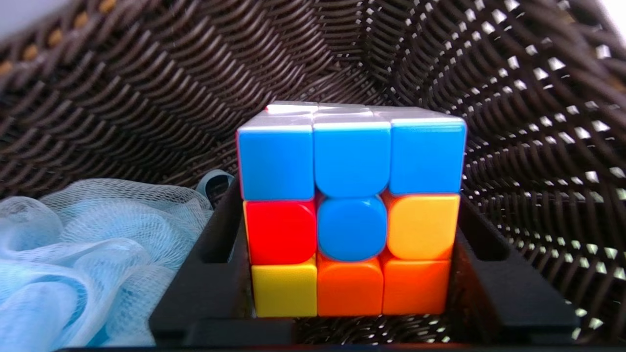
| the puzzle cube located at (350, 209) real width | 1.9 centimeters. |
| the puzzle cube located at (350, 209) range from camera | 8.7 centimeters. |
